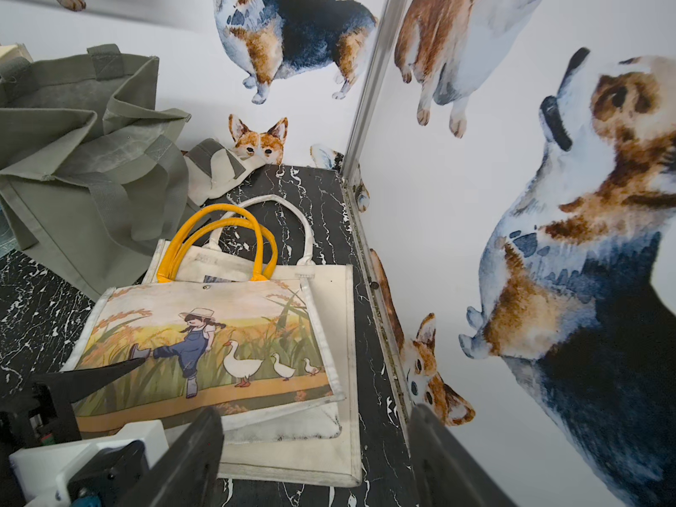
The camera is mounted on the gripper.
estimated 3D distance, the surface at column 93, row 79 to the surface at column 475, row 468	0.529 metres
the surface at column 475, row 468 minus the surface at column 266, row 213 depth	-0.549 metres
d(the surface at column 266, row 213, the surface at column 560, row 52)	0.505 metres
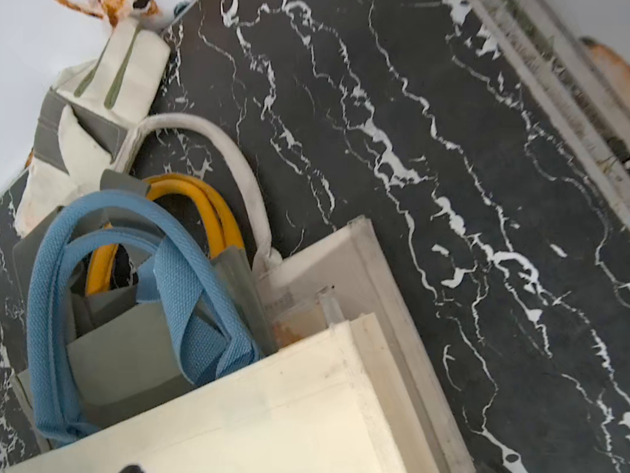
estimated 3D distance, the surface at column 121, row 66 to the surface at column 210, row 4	0.103 metres
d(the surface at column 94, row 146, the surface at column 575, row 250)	0.405 metres
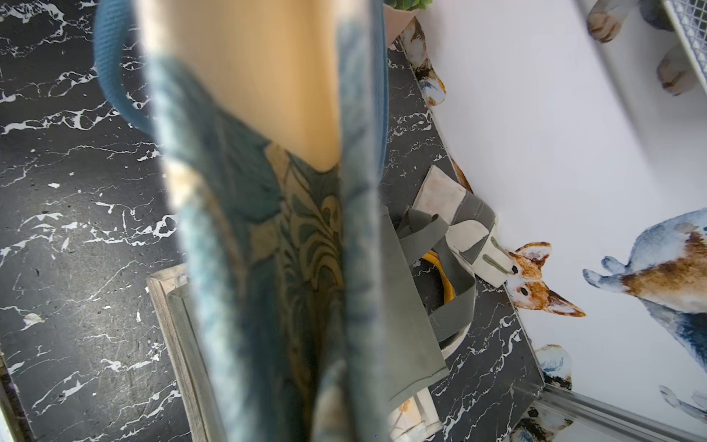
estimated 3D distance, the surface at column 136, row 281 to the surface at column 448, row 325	0.423 metres
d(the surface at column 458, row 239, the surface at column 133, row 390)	0.520 metres
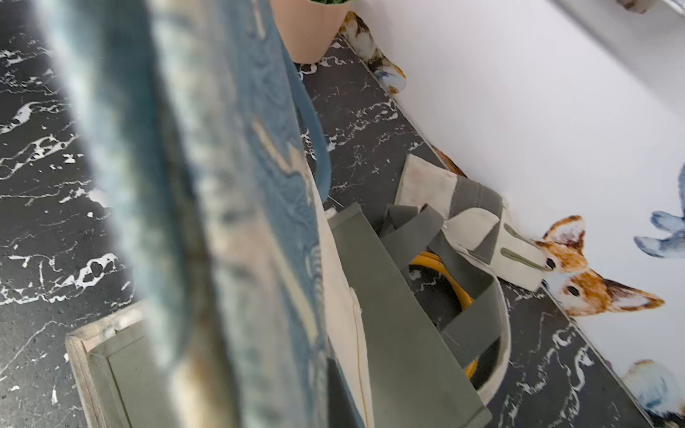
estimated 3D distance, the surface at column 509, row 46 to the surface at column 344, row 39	0.308 metres
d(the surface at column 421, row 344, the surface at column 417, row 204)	0.197 metres
